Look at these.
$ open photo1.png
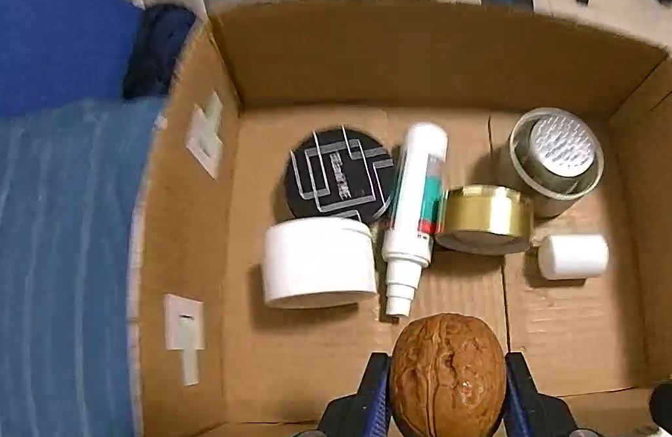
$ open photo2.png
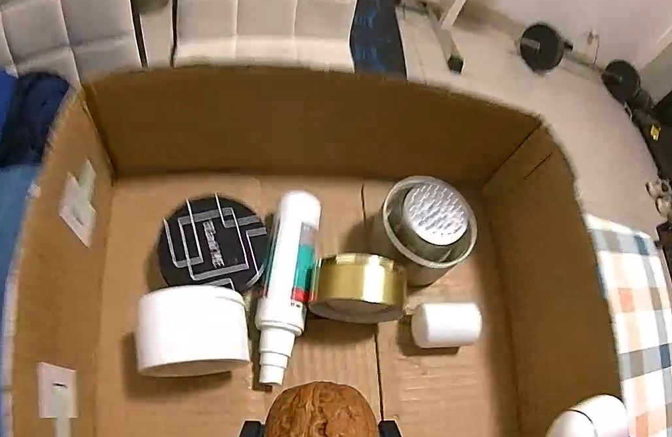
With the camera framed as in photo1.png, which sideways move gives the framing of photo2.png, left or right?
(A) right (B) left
A
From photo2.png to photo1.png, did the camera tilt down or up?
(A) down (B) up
A
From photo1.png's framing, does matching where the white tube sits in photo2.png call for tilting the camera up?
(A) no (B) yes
B
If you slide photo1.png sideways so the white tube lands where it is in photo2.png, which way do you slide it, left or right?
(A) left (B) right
A
